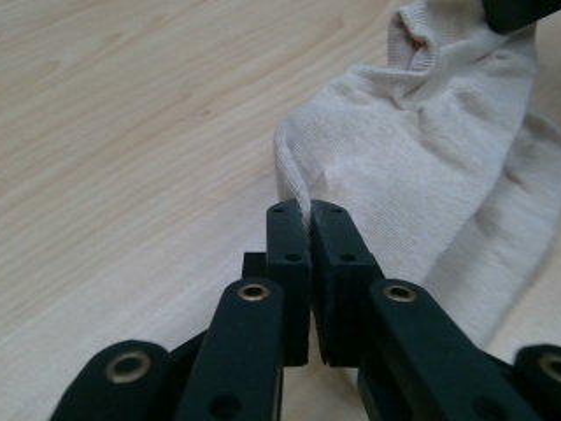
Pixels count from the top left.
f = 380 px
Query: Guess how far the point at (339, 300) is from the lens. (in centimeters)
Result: Approximately 7.9 cm
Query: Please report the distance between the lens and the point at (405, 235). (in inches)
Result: Approximately 5.4 in
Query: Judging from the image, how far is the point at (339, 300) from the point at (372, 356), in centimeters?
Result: Approximately 1.2 cm
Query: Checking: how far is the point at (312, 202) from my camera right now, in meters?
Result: Approximately 0.120 m
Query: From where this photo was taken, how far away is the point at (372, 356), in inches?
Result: Approximately 2.9 in
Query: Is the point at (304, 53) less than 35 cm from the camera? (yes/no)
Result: Yes
